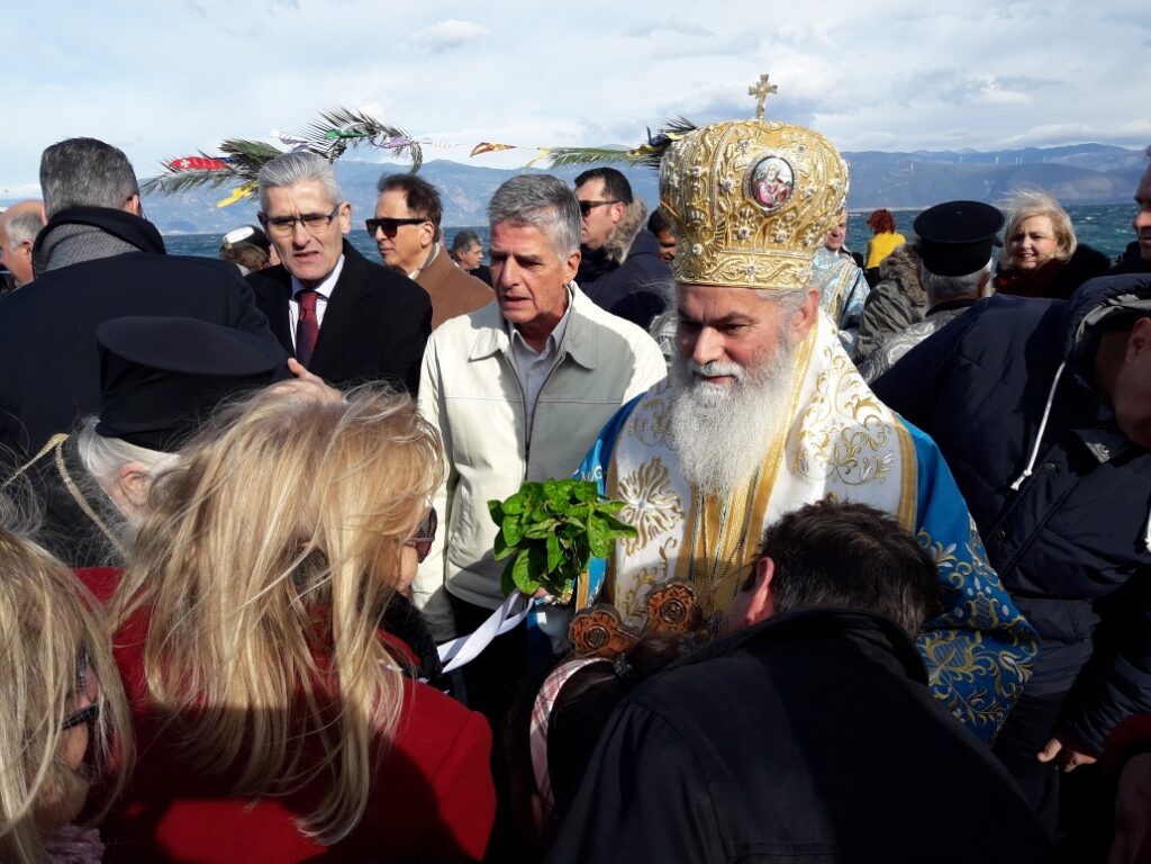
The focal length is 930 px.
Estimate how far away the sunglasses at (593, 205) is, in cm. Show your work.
Edge pixels: (578, 203), (615, 203)
Physical size ≈ 11.4 cm
Apparent size = 615 - 578 = 37 px
Depth = focal length × physical size / apparent size = 930 × 11.4 / 37 = 286.5 cm
